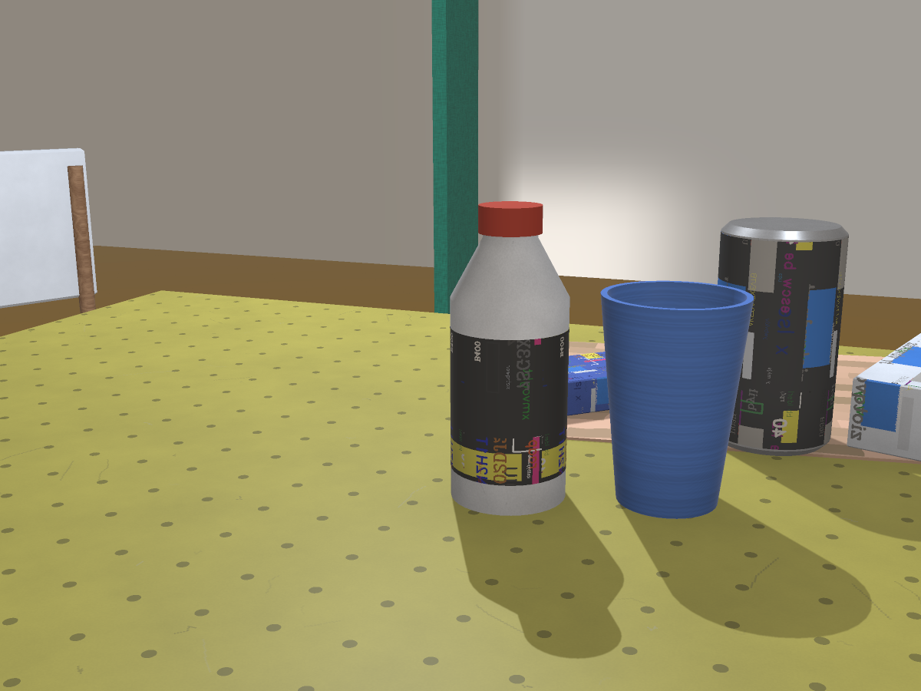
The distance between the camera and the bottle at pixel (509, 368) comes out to 0.47m.
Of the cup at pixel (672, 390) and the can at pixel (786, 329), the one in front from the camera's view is the cup.
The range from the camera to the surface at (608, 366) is 0.48m.
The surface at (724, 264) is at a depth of 0.56m.
